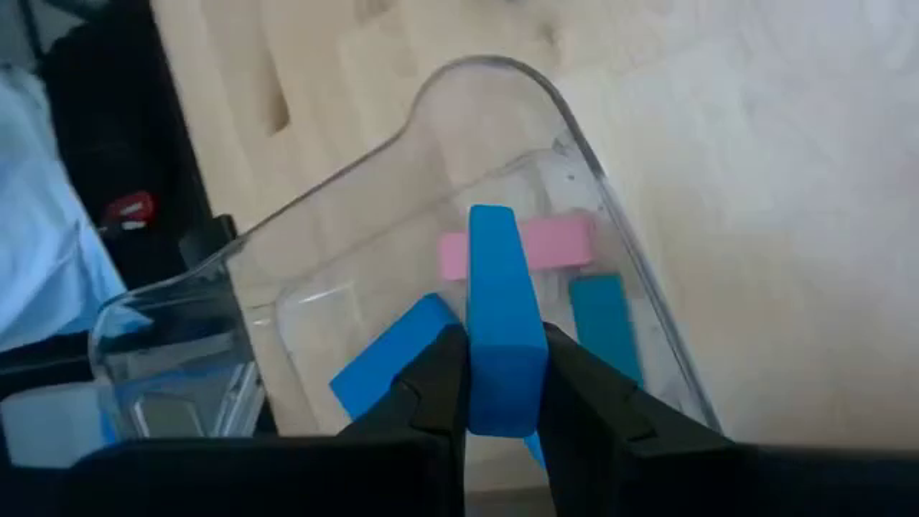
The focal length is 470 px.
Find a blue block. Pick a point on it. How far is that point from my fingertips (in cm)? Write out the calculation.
Where the fingertips would meet: pixel (509, 340), depth ≈ 10.9 cm
Blue block: pixel (509, 351), depth ≈ 8.8 cm
Forward = object depth − fingertip depth = 8.8 − 10.9 = -2.1 cm
Right of the fingertips ≈ -0.2 cm
Down from the fingertips ≈ -0.1 cm
Distance = √(forward² + right² + down²) = √((-2.1)² + (-0.2)² + (-0.1)²) = 2.1 cm
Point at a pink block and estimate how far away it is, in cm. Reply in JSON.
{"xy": [556, 237], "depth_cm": 22.0}
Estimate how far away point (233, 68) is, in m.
0.313
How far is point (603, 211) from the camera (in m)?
0.225
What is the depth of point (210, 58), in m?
0.320
